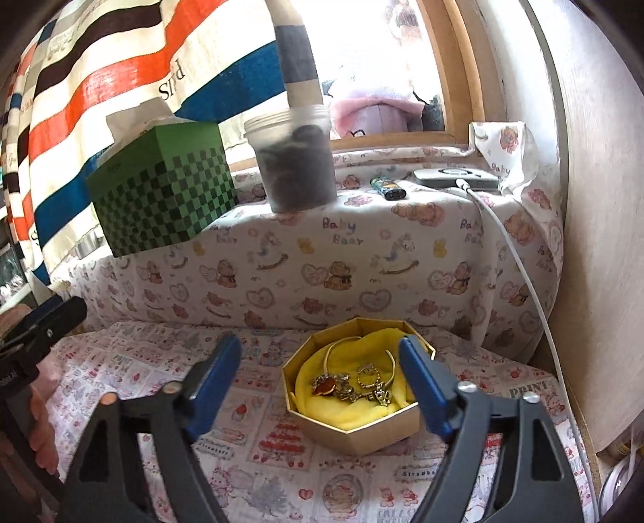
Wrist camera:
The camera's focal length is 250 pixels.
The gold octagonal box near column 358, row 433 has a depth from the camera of 0.13 metres.
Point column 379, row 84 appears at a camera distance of 0.31 metres.
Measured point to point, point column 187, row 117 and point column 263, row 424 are 0.40 metres apart.
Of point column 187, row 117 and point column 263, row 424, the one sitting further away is point column 187, row 117.
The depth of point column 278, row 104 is 0.23 metres.
